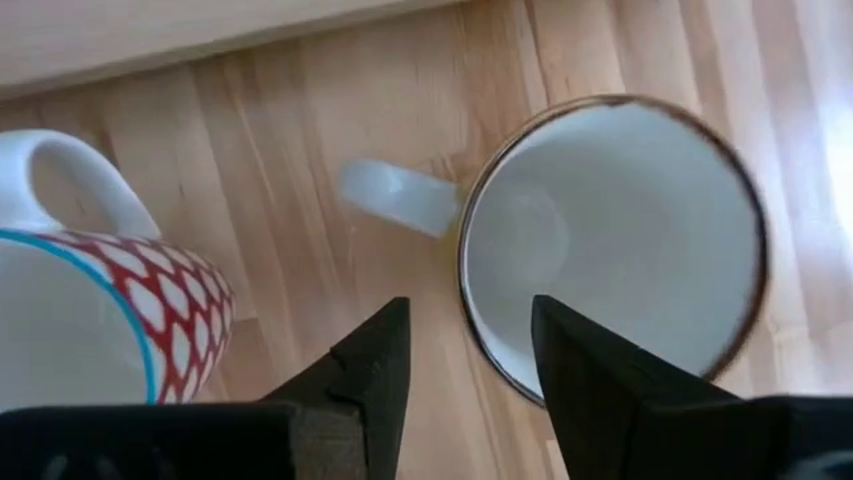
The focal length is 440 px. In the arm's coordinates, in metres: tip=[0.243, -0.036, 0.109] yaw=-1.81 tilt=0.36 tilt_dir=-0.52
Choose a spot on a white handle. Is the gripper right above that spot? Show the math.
White handle: at (397, 194)
Going straight down, the gripper lands at: (430, 271)
Gap right in the image ≈ -0.017 m
Gap up in the image ≈ 0.041 m
Image right, in the arm's axes = (cos(yaw), sin(yaw)) = (cos(-1.81), sin(-1.81)) = (-0.237, -0.972)
Image up, in the arm's axes = (-sin(yaw), cos(yaw)) = (0.972, -0.237)
Move = gap right × image right + gap up × image up = -0.017 × (-0.237, -0.972) + 0.041 × (0.972, -0.237) = (0.044, 0.007) m
Goal = tip + move = (0.243, -0.036) + (0.044, 0.007) = (0.287, -0.029) m
Length of the move = √(0.044² + 0.007²) = 0.045 m
Lined up (within 0.02 m)? 0.045 ≥ 0.02, so no
